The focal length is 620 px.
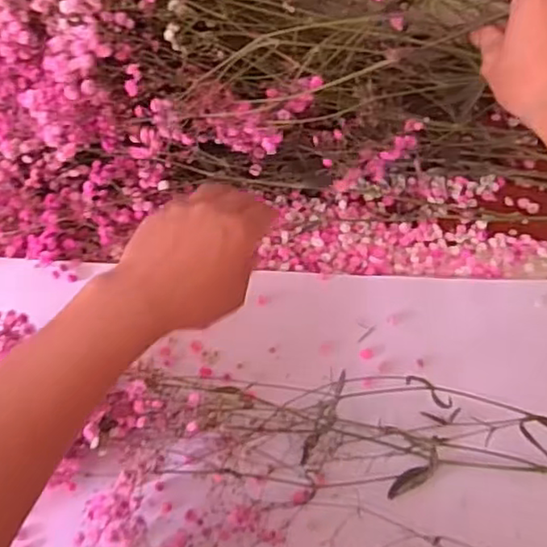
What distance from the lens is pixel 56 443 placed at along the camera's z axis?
318mm

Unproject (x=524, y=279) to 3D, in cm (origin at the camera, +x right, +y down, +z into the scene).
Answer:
(22.7, 0.4, 63.1)

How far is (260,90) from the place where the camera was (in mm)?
584

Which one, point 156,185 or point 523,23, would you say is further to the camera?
point 156,185

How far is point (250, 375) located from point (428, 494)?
166 mm

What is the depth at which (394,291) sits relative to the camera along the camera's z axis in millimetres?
611

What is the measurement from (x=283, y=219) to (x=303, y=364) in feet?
0.507

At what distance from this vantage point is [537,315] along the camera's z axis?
0.619 m

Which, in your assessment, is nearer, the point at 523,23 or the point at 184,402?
the point at 523,23

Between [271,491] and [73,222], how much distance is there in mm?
301

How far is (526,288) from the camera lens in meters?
0.621

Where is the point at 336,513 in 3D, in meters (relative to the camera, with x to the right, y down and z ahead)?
(0.046, 0.188, 0.514)

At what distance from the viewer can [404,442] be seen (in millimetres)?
522

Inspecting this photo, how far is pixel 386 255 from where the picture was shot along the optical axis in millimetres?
639

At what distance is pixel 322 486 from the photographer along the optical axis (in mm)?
517

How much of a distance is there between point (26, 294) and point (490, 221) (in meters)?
0.463

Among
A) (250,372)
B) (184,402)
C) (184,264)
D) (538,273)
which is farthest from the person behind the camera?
(538,273)

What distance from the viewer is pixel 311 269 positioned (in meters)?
0.622

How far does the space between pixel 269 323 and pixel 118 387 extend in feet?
0.528

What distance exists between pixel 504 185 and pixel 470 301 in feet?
0.495

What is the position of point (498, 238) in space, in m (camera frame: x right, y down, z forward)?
(0.216, -0.036, 0.666)

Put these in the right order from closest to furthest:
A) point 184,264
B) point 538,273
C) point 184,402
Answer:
1. point 184,264
2. point 184,402
3. point 538,273
